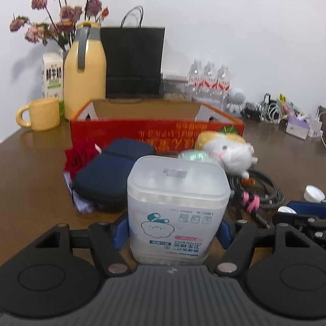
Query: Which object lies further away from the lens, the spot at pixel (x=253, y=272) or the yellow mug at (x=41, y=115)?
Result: The yellow mug at (x=41, y=115).
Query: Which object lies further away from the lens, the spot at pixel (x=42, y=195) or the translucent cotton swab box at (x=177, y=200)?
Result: The spot at pixel (x=42, y=195).
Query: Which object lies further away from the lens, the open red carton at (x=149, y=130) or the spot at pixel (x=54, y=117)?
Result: The spot at pixel (x=54, y=117).
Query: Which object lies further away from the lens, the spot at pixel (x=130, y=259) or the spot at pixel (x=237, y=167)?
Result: The spot at pixel (x=237, y=167).
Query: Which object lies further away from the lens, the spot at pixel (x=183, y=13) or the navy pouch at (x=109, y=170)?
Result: The spot at pixel (x=183, y=13).
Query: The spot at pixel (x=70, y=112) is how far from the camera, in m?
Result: Approx. 0.507 m.
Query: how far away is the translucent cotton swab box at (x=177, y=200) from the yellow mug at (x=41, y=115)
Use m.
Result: Approx. 0.489 m.
